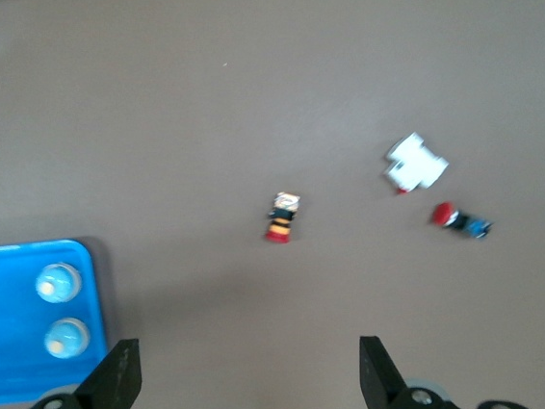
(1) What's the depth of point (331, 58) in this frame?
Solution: Looks like 58.0 cm.
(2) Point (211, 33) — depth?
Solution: That's 58.2 cm.
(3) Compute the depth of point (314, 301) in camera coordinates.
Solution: It's about 61.6 cm away.
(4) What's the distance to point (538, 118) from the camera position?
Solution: The camera is 57.7 cm from point (538, 118).
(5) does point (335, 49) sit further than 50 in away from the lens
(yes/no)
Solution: No
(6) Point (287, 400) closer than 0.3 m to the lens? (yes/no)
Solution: No
